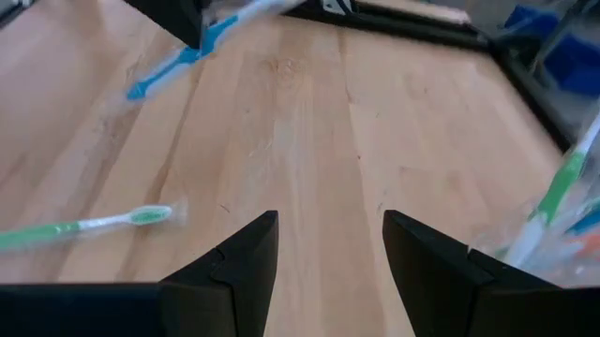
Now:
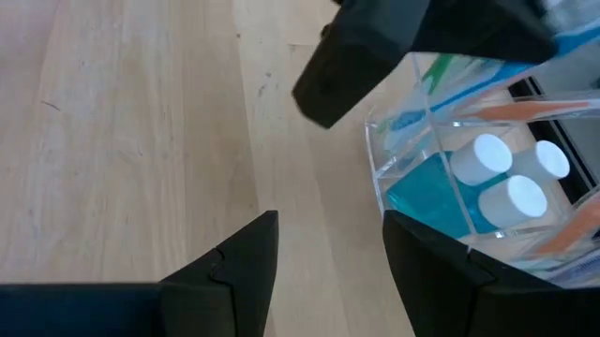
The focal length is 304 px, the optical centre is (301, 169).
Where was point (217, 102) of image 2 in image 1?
[344, 215]
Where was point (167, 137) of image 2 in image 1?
[307, 243]
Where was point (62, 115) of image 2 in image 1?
[231, 217]
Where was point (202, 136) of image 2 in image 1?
[335, 244]
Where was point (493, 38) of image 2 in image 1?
moved
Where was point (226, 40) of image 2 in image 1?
[349, 161]
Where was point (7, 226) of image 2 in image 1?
hidden
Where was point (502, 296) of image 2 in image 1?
on the gripper
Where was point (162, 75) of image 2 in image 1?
[302, 188]
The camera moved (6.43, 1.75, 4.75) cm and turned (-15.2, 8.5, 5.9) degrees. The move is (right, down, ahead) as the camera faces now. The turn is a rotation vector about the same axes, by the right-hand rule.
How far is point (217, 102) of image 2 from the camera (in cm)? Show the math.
In image 1: (344, 215)
Lens distortion: small
Without the rotation = (344, 215) rotated by (15.2, -8.5, -5.9) degrees = (299, 132)
Parallax in x = 299 − 217 = 82 px
Pixels from centre = 299 − 301 = -2 px
Depth = (focal length × move right − pixels from centre × move ahead) / parallax = (304 × 6.43 − (-2) × 4.75) / 82 = (1954.72 − (-9.5)) / 82 = 1964.22 / 82 = 24.0 cm
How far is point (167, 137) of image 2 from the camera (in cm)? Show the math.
In image 1: (307, 243)
Lens distortion: small
Without the rotation = (307, 243) rotated by (15.2, -8.5, -5.9) degrees = (265, 162)
Parallax in x = 265 − 167 = 98 px
Pixels from centre = 265 − 301 = -36 px
Depth = (focal length × move right − pixels from centre × move ahead) / parallax = (304 × 6.43 − (-36) × 4.75) / 98 = (1954.72 − (-171)) / 98 = 2125.72 / 98 = 21.7 cm
